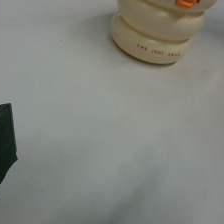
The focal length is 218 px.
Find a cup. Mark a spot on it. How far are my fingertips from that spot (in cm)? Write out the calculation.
Where the fingertips would meet: pixel (119, 118), depth: about 11.4 cm
Cup: pixel (161, 22), depth: about 21.7 cm
Forward = object depth - fingertip depth = 21.7 - 11.4 = 10.3 cm
Right of the fingertips: about 5.1 cm
Down from the fingertips: about -8.9 cm
Distance = sqrt(forward^2 + right^2 + down^2) = sqrt(10.3^2 + 5.1^2 + (-8.9)^2) = 14.5 cm
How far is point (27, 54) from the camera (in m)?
0.23
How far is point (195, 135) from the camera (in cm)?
19.9
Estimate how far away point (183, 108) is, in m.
0.22
